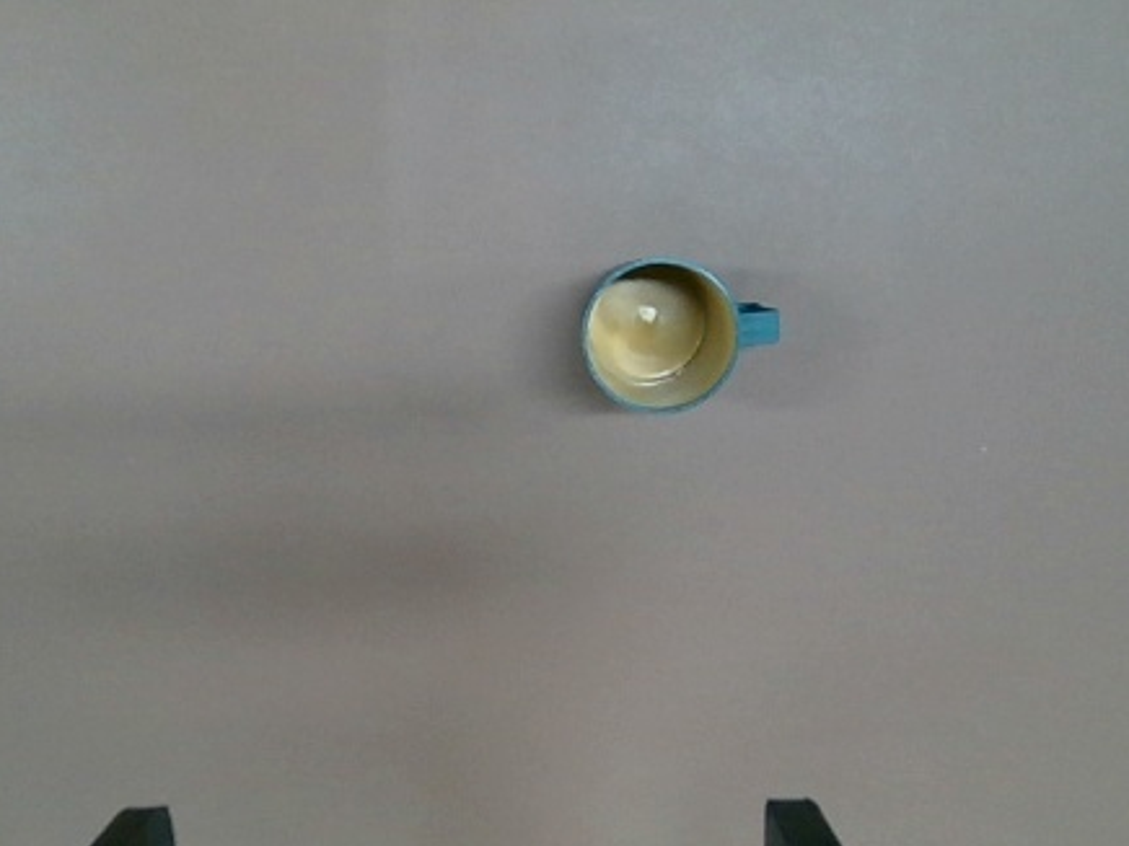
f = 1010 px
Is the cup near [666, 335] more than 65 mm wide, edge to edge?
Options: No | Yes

Yes

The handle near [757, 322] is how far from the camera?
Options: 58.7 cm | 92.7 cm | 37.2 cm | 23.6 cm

58.7 cm

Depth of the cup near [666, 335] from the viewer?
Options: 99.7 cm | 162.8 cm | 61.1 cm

61.1 cm

